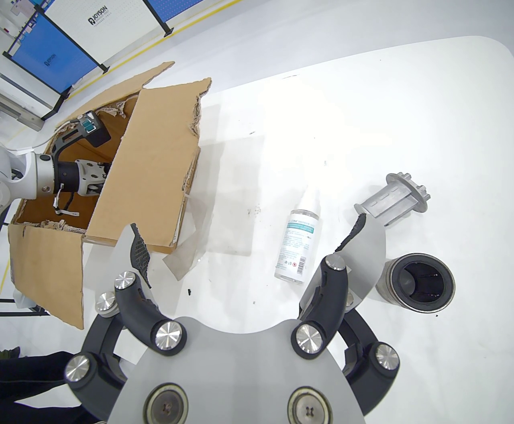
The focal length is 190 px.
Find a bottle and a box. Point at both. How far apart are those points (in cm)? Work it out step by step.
Bottle: pixel (295, 255), depth ≈ 24.2 cm
Box: pixel (152, 146), depth ≈ 24.2 cm
Gap across the image ≈ 22.6 cm
Depth gap = 24.2 - 24.2 = 0.0 cm
Distance = √(gap across the image² + depth gap²) = √(22.6² + 0.0²) = 22.6 cm
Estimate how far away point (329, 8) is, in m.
1.40
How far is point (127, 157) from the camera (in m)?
0.25
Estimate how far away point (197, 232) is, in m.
0.36
